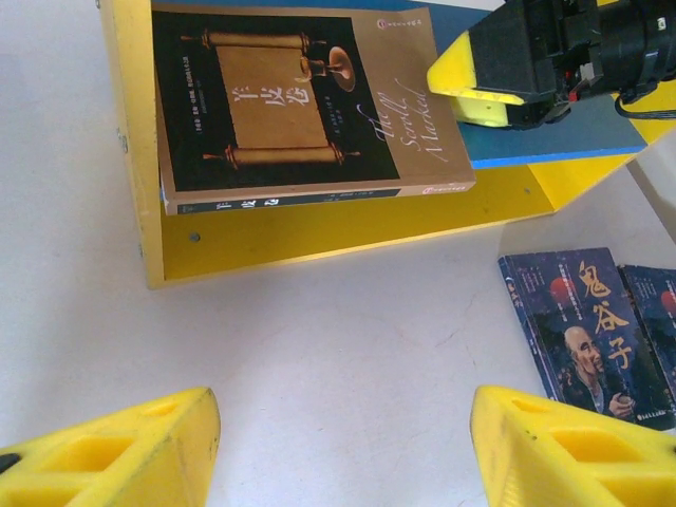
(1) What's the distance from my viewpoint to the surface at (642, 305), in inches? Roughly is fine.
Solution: Around 20 in.
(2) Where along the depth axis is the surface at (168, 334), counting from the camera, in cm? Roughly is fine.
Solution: 33 cm.
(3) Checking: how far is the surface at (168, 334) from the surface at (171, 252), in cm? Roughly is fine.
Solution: Just about 7 cm.
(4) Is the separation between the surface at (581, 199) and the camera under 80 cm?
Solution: Yes.
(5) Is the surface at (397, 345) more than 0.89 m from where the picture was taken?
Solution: No.
